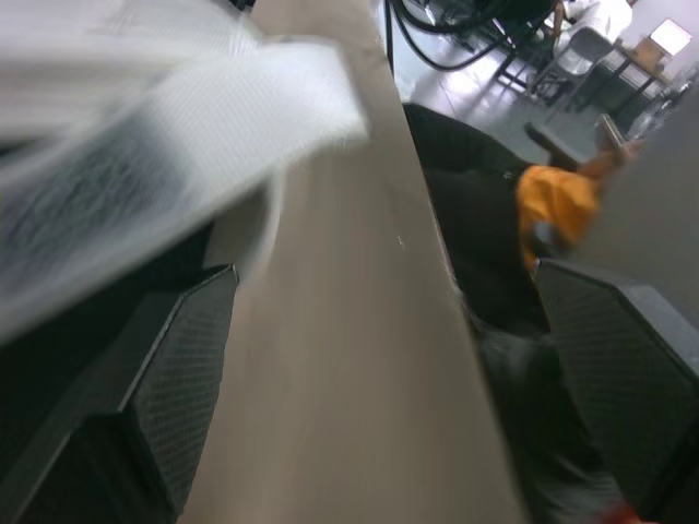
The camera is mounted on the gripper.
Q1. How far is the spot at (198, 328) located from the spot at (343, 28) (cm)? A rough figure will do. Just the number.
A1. 36

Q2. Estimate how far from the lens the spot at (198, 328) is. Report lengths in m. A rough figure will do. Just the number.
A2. 0.08

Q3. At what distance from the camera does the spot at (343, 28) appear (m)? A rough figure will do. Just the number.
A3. 0.37

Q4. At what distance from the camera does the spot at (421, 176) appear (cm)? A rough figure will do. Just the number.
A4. 26

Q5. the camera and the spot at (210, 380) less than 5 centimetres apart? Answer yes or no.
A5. No

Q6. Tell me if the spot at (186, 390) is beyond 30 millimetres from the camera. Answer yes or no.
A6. Yes

